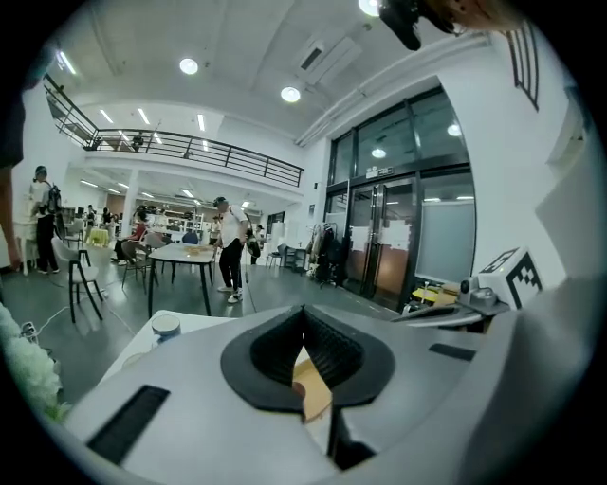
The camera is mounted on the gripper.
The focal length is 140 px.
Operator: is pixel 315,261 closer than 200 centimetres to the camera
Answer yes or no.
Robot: No
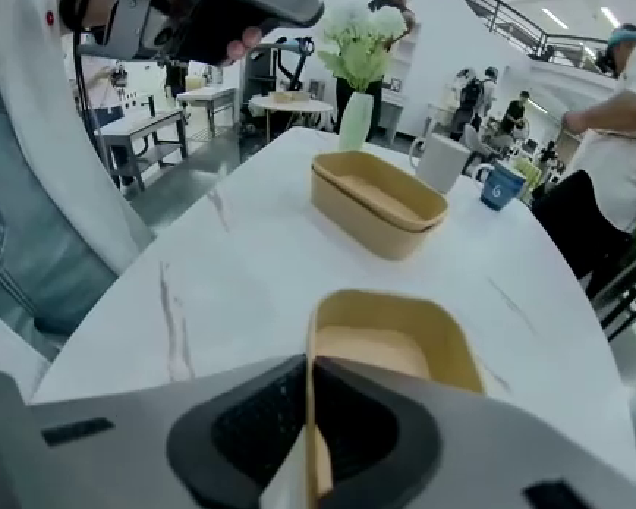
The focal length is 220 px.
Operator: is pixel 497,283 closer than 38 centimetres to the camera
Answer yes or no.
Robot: Yes
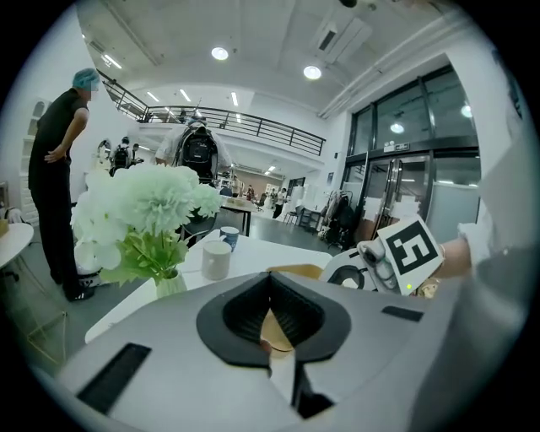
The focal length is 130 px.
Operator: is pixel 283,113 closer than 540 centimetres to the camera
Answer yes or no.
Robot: Yes
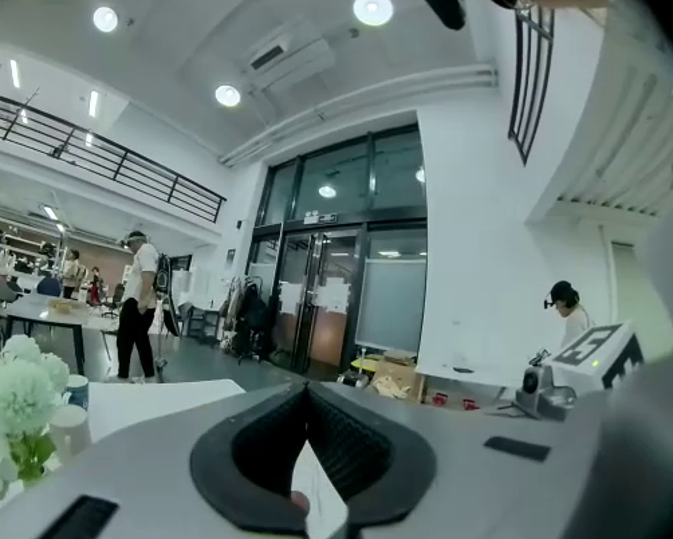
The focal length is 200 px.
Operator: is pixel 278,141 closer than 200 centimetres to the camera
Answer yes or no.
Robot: No
